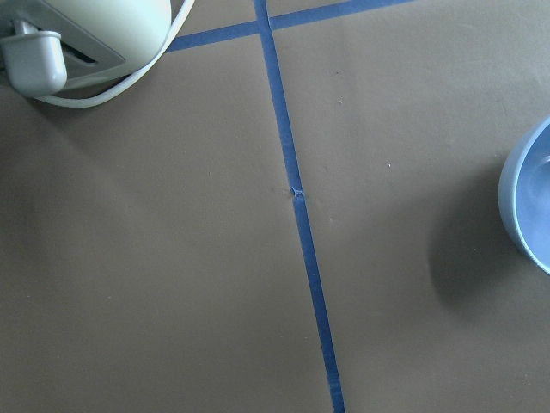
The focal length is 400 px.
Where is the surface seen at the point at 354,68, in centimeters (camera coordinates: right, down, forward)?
(6.2, -10.9, 31.2)

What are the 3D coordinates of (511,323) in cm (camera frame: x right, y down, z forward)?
(19.5, 9.5, 32.9)

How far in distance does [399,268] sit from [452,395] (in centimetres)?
11.9

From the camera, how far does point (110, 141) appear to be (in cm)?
31.9

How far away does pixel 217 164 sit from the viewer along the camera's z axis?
0.320 meters

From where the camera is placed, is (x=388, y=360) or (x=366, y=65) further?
(x=388, y=360)

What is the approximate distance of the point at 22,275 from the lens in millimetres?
330

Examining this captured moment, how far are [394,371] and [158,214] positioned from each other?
0.235m

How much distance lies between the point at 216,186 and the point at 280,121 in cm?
7.3

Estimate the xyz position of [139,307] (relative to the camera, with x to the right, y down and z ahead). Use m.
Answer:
(-0.113, 0.082, 0.332)

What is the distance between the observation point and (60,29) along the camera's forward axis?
19.7 centimetres

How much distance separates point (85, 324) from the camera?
334 mm

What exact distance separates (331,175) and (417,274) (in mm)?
107

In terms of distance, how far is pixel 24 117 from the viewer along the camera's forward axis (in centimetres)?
31.8

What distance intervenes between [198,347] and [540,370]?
0.286 meters

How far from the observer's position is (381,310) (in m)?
0.329

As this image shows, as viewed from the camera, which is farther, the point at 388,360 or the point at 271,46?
the point at 388,360

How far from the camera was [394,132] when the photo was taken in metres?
0.316

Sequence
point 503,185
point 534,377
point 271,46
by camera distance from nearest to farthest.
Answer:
point 503,185
point 271,46
point 534,377

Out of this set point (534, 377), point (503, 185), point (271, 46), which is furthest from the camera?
point (534, 377)

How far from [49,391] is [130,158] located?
21.1 centimetres

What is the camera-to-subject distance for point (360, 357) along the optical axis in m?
0.333
